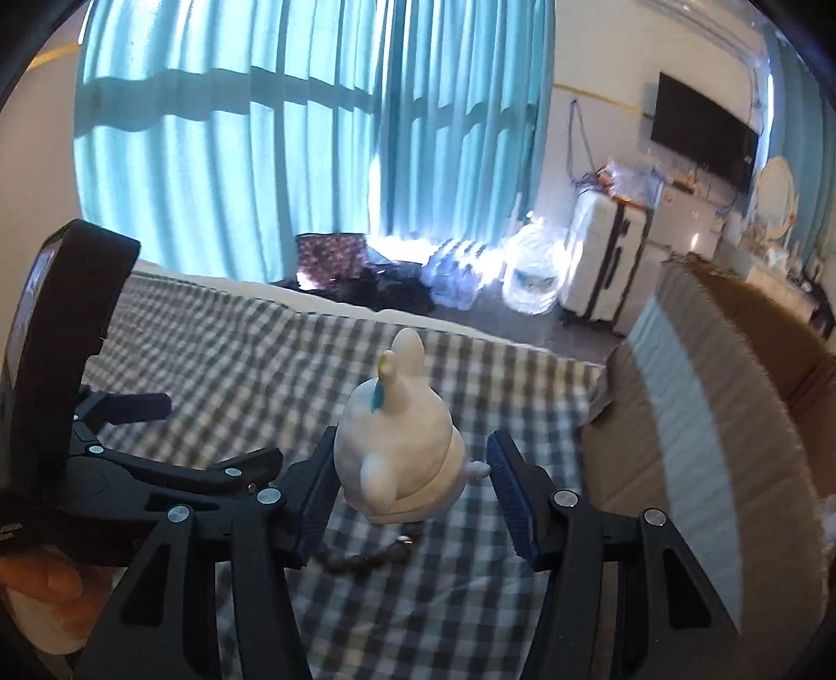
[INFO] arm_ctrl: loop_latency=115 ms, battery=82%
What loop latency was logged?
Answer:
115 ms
Depth of the white plush toy located at column 397, row 445 from the viewer in millimetres? Digits only.
Answer:
87
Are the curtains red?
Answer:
No, the curtains are light blue-green.
Please check if the white plush toy located at column 397, row 445's width goes beyond 64 millimetres.
Answer:
No
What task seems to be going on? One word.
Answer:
Grasping
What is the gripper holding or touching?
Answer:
It has a small white toy-like figure between its fingers.
